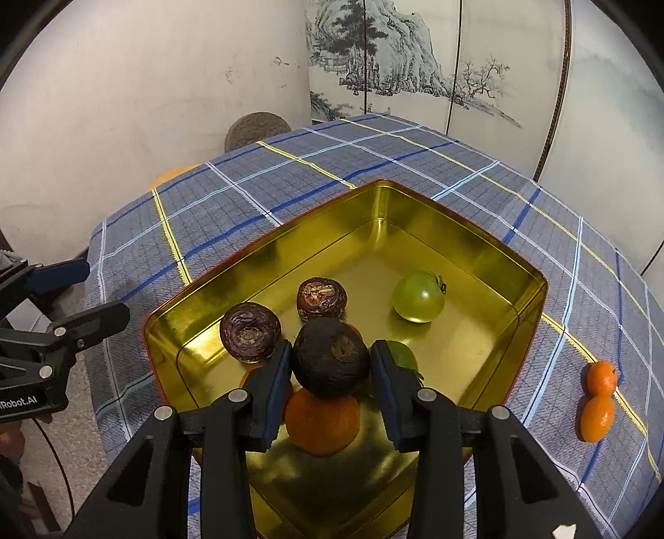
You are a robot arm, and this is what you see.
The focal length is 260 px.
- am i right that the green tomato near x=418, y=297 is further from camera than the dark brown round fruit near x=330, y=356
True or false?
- True
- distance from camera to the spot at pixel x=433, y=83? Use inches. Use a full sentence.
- From the lens, the spot at pixel x=433, y=83 is about 30.3 in away.
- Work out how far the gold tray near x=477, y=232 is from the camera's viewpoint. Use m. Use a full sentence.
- The gold tray near x=477, y=232 has a depth from the camera of 0.176 m.
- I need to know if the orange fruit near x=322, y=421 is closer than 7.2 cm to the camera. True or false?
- False
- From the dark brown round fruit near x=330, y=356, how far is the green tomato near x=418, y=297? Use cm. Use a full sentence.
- Taking depth into account, the dark brown round fruit near x=330, y=356 and the green tomato near x=418, y=297 are 8.6 cm apart.
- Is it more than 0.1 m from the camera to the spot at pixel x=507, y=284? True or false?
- True
